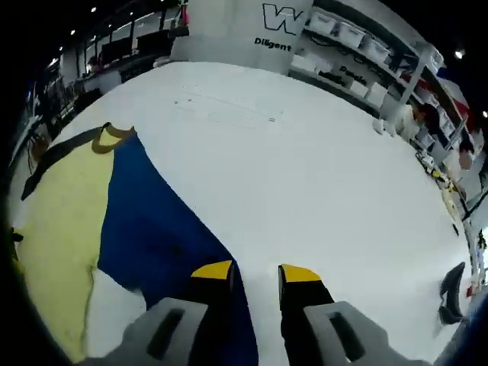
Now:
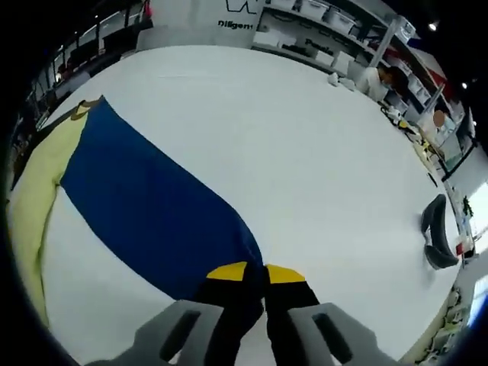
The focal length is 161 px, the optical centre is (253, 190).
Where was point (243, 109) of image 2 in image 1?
[321, 195]
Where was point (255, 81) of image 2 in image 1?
[320, 139]
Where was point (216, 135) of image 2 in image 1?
[302, 242]
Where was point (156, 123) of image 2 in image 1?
[224, 212]
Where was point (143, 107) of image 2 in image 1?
[197, 170]
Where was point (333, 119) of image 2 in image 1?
[389, 193]
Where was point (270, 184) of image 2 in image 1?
[346, 298]
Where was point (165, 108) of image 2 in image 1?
[230, 183]
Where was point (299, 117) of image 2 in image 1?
[367, 200]
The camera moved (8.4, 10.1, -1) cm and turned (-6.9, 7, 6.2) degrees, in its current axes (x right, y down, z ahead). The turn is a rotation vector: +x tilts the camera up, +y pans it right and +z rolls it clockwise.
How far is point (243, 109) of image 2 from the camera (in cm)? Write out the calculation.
Same point in image 1: (321, 195)
Lens distortion: too large to triangulate
Depth by eye ≈ 23.4 cm
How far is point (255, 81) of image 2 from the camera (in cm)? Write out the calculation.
Same point in image 1: (320, 139)
Lens distortion: too large to triangulate
Depth by eye ≈ 31.9 cm
